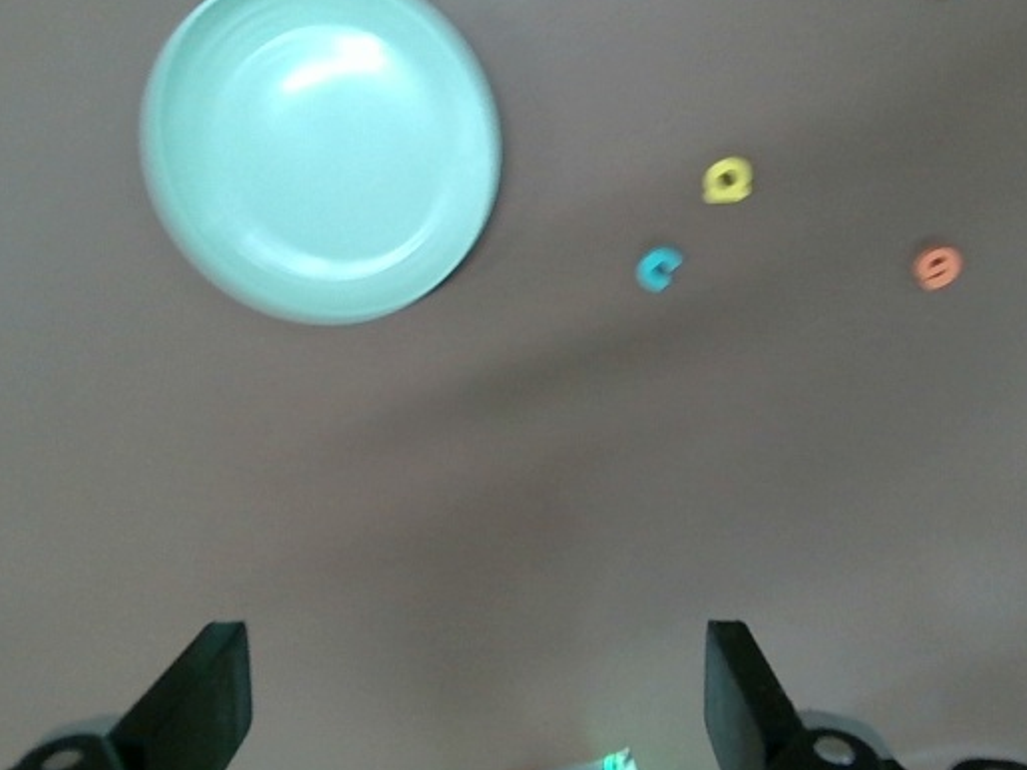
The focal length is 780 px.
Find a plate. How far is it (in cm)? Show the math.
Position in the image: (320, 126)
Endpoints: (142, 142), (499, 142)
Apparent size = 499 - 142 = 357 px
True size ≈ 20.1 cm
Depth = focal length × true size / apparent size = 780 × 20.1 / 357 = 43.9 cm
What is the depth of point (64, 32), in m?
0.43
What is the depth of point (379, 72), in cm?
44.1
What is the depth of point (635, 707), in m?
0.60
